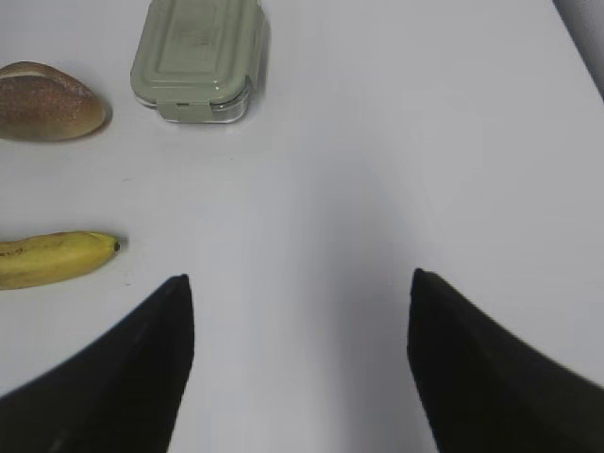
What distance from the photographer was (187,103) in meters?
0.382

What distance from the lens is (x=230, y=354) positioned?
0.341m

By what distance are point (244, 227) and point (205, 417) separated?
0.144 meters

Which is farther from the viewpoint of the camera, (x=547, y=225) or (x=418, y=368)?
(x=547, y=225)

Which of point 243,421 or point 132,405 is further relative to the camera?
point 243,421

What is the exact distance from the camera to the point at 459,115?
0.419 m

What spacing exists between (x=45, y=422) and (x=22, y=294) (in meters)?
0.364

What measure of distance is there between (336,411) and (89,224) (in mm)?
251

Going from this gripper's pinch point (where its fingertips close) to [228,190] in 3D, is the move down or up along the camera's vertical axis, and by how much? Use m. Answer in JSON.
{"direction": "up", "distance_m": 0.042}

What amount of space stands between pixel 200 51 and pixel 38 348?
26.8 centimetres

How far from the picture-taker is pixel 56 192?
40.8 centimetres

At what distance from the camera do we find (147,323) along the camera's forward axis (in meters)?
0.092

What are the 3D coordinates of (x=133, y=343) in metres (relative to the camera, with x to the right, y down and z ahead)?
(-0.031, 0.025, 0.085)

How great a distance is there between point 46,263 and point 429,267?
291 millimetres

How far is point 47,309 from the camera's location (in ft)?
1.196

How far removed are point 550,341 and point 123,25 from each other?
491 millimetres

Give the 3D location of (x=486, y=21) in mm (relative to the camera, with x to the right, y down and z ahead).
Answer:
(182, -188, 465)

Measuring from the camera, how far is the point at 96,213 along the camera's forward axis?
1.303 feet

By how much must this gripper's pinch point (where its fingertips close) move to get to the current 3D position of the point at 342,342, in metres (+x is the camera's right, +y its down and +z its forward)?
(0.029, 0.072, 0.219)

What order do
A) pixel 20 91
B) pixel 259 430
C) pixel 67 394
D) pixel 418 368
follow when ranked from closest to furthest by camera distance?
pixel 67 394
pixel 418 368
pixel 259 430
pixel 20 91

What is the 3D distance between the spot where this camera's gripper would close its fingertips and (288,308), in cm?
23.8

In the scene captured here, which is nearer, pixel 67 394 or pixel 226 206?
pixel 67 394

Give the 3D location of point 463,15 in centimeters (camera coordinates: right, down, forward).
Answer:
(16.1, -19.5, 47.0)

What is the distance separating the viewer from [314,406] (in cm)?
32.3

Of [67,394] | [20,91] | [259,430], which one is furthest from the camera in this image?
[20,91]

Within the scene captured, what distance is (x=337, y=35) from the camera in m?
0.469

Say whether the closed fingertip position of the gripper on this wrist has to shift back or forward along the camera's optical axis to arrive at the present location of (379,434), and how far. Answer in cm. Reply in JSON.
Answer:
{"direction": "forward", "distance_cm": 19.2}
